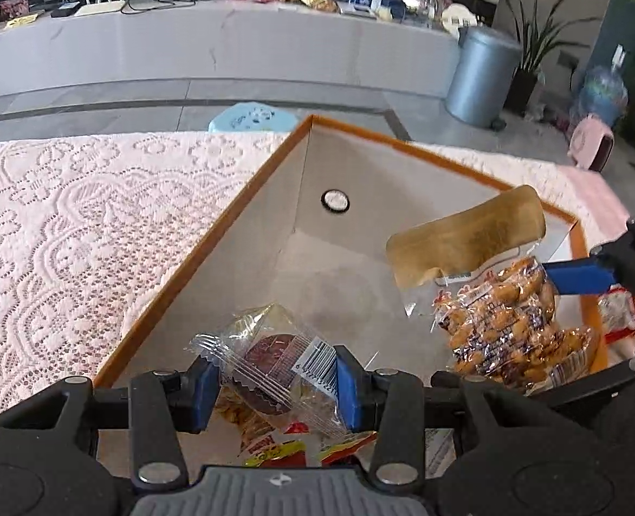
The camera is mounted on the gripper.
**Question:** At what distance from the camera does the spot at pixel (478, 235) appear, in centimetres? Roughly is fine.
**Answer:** 19

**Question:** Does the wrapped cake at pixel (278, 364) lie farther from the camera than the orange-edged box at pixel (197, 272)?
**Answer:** no

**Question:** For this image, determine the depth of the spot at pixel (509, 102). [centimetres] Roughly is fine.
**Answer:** 175

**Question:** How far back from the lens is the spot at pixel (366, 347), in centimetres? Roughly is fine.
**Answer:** 28

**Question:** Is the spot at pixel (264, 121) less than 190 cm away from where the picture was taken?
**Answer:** yes

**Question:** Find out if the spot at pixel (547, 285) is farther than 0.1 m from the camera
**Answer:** yes

